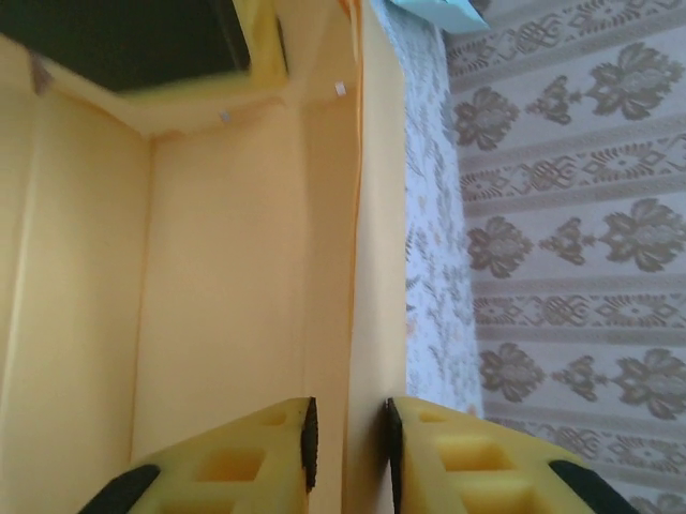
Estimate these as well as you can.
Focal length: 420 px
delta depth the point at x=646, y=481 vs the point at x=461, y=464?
333 mm
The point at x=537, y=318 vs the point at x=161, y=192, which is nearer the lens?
the point at x=161, y=192
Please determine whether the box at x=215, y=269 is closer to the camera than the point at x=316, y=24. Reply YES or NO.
NO
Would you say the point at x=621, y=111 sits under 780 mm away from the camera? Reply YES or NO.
YES
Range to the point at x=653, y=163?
378 mm
